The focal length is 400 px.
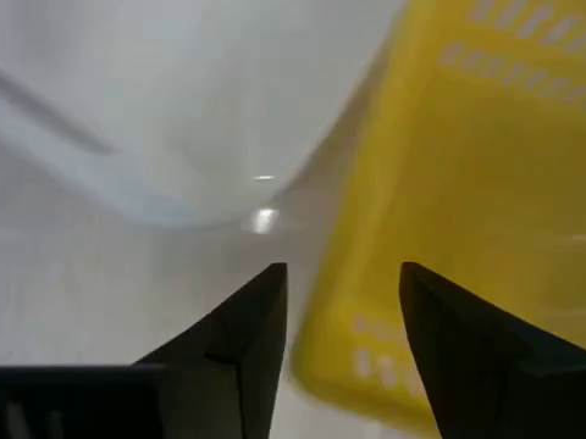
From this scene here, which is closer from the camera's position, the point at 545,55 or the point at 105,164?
the point at 545,55

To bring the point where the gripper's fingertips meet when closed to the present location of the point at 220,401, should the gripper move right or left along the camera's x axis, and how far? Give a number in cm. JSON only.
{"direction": "left", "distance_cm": 2.6}

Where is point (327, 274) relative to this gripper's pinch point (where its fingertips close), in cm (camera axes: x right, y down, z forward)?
(-0.4, 0.1, 3.4)

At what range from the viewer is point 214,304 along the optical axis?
15.7 cm

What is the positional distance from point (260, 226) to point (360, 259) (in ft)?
0.134

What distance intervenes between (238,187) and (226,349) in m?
0.100

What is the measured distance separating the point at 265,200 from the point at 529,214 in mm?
97

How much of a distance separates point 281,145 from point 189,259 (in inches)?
2.23

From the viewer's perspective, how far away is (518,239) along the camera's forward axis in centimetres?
13.8

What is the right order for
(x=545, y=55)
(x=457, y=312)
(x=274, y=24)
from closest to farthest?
(x=457, y=312), (x=545, y=55), (x=274, y=24)

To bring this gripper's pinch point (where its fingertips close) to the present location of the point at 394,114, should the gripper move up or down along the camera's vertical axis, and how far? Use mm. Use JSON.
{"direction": "up", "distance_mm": 56}

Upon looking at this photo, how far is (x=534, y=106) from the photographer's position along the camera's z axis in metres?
0.136

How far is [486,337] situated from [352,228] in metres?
0.081

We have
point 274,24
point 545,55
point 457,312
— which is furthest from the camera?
point 274,24

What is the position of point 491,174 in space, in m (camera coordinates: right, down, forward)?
(0.071, -0.016, 0.138)

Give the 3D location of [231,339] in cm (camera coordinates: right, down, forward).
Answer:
(-1.0, 1.9, 6.4)

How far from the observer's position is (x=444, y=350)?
3.09 inches

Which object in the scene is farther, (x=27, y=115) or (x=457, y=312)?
(x=27, y=115)

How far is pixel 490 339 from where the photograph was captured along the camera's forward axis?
6.3 cm

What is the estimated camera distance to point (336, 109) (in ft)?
0.496

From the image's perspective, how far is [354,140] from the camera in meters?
0.148

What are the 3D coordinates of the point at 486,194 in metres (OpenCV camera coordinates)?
(0.069, -0.009, 0.138)

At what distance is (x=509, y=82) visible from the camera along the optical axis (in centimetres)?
13.6

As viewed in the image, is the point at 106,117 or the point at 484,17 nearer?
the point at 484,17

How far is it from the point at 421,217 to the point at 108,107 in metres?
0.127

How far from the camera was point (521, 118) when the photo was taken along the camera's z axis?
0.136 metres

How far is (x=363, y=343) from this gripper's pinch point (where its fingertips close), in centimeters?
4.0
